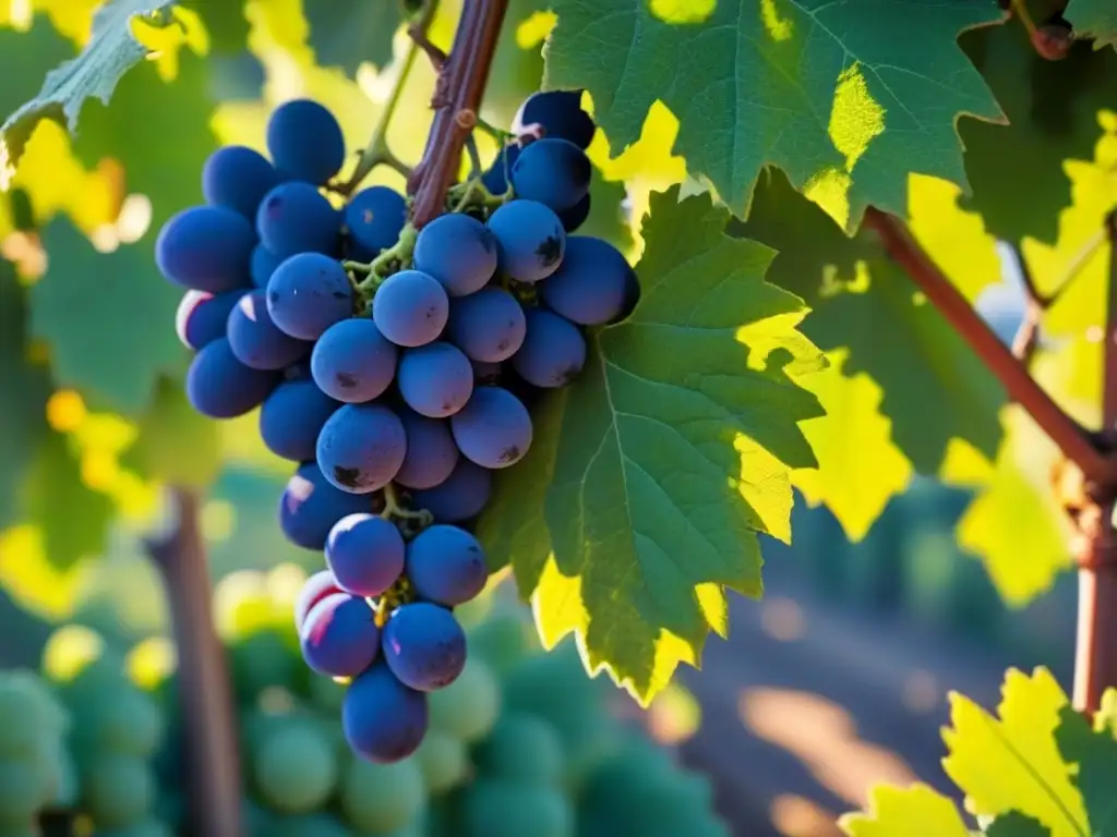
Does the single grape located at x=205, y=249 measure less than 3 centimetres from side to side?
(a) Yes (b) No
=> (a)
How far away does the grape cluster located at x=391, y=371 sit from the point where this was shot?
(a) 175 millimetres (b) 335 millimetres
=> (b)
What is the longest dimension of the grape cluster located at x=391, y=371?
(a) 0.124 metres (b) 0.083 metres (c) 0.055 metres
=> (a)
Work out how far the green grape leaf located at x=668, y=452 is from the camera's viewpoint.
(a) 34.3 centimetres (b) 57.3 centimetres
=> (a)
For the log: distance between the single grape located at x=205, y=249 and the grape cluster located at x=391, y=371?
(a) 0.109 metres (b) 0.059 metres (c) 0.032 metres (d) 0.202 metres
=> (b)
